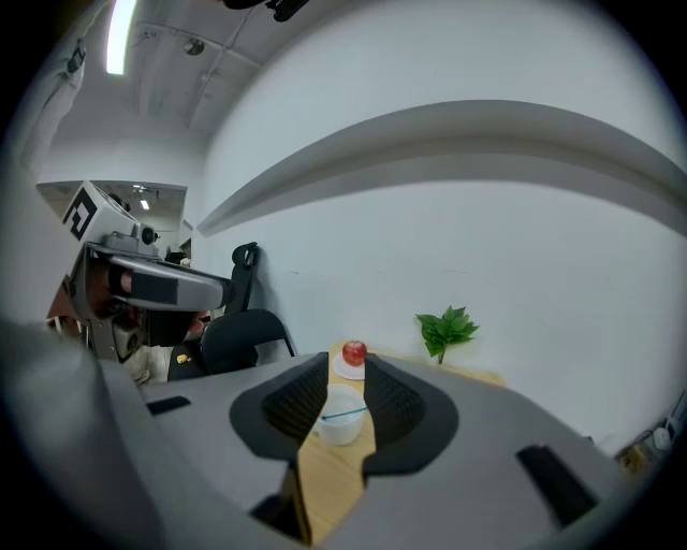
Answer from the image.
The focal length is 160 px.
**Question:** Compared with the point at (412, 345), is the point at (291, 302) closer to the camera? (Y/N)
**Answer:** N.

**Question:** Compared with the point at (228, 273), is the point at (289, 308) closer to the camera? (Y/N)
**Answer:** Y.

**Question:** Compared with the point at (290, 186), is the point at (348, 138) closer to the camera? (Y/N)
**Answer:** Y.

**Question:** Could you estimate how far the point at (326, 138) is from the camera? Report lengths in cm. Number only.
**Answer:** 46.0

